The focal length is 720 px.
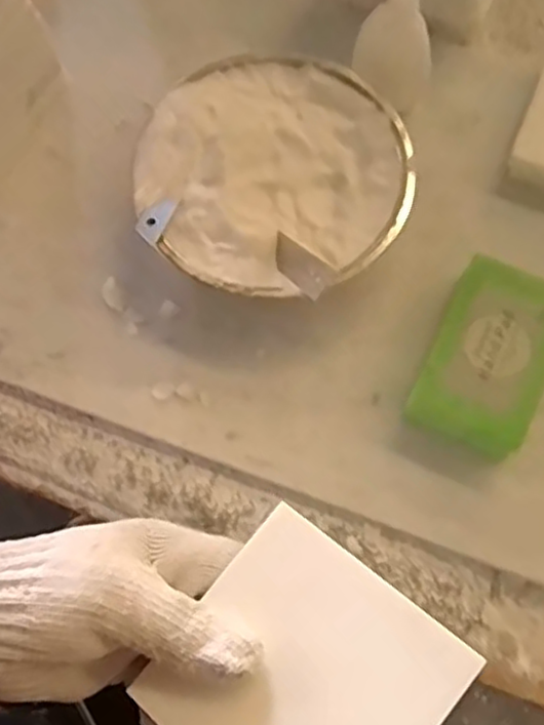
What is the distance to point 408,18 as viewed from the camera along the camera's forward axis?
412 millimetres

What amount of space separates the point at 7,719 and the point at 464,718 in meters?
0.955

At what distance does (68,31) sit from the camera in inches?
18.80

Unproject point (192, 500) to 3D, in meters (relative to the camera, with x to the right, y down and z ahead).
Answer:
(-0.044, 0.076, 0.384)

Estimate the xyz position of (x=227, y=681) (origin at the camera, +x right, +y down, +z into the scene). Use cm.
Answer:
(-1.7, 12.1, 26.0)

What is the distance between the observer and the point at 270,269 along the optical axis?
381mm

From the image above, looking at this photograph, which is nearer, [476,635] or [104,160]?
[476,635]

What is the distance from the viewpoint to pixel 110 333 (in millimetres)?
412

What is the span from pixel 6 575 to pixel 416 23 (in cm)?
35.4

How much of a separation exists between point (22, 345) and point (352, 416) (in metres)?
0.193

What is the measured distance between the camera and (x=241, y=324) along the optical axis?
1.357 feet

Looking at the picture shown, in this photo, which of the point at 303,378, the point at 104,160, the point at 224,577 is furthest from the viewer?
the point at 104,160

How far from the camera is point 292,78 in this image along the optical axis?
1.402 feet

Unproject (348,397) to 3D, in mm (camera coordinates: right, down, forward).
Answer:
(42, 21, 397)

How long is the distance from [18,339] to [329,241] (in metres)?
0.186

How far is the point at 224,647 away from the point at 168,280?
8.79 inches

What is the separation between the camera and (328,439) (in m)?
0.388

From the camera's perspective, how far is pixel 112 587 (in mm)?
262

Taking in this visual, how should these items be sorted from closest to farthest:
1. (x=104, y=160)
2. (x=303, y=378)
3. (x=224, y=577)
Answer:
(x=224, y=577), (x=303, y=378), (x=104, y=160)

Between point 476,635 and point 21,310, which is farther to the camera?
point 21,310

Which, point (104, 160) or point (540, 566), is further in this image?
point (104, 160)

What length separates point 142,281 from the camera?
1.376 ft

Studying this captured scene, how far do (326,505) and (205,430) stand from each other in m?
0.077
